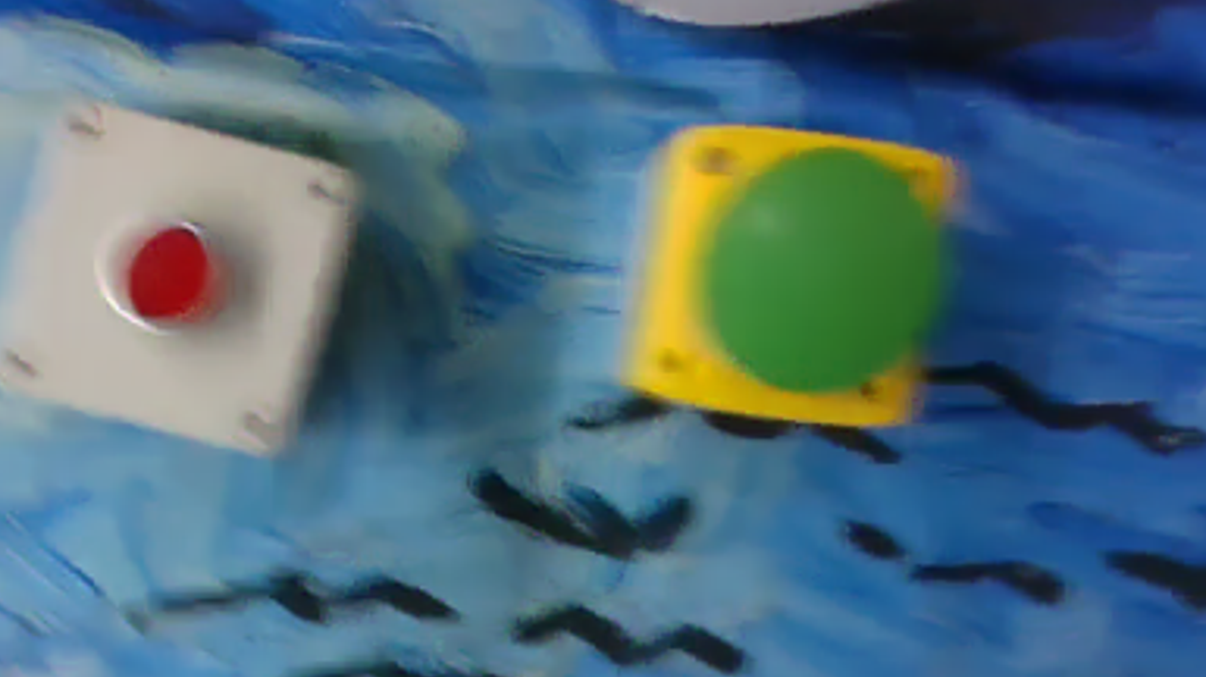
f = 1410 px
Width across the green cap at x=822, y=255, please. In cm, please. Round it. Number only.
6

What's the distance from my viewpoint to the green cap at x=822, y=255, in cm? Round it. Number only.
35

